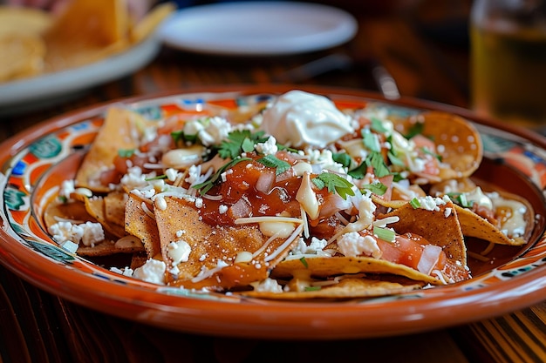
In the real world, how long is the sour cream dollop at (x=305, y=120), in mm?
Tip to tip, the sour cream dollop at (x=305, y=120) measures about 47 millimetres.
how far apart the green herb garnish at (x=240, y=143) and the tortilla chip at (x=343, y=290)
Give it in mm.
Taking depth into account, the green herb garnish at (x=240, y=143) and the tortilla chip at (x=343, y=290) are 120 millimetres apart.
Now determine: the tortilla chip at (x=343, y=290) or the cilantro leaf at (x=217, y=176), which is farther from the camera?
As for the tortilla chip at (x=343, y=290) and the cilantro leaf at (x=217, y=176), the farther away is the cilantro leaf.
